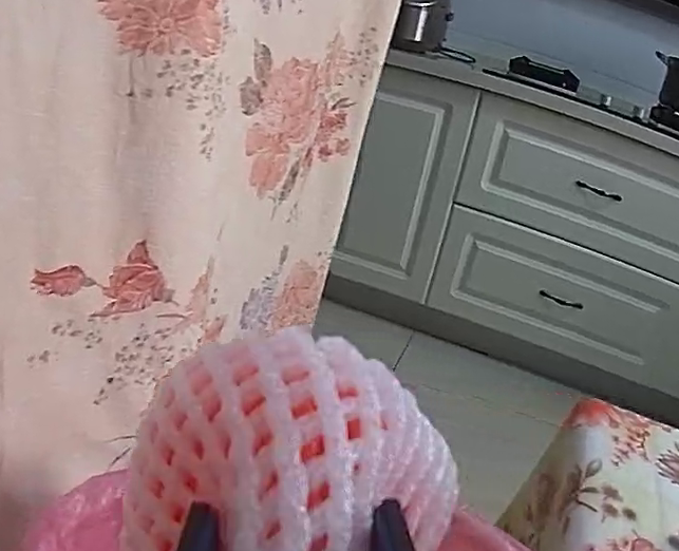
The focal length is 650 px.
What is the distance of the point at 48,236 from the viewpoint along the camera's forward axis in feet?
0.915

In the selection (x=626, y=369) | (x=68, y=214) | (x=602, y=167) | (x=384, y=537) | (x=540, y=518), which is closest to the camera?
(x=384, y=537)

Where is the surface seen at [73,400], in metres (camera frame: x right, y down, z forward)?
(-0.146, 0.066, 0.331)

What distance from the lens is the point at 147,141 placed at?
31.4 cm

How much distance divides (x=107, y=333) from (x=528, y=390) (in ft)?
5.356

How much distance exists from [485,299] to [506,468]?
1.777 ft

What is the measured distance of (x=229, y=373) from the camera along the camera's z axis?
0.124 metres

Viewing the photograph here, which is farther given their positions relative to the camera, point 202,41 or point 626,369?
point 626,369

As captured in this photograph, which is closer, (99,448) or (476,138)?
(99,448)

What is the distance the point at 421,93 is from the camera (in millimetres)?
1717

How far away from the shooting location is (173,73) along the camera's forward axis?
1.004 feet

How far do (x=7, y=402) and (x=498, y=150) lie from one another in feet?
5.211

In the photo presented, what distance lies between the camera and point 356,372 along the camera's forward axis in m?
0.127

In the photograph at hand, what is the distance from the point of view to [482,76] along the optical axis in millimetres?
1643

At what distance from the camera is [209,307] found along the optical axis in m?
0.446

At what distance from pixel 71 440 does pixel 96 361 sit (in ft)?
0.158

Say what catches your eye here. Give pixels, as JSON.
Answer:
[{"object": "pink foam fruit net", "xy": [289, 504]}]

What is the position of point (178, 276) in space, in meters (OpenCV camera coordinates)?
(-0.093, -0.001, 0.370)
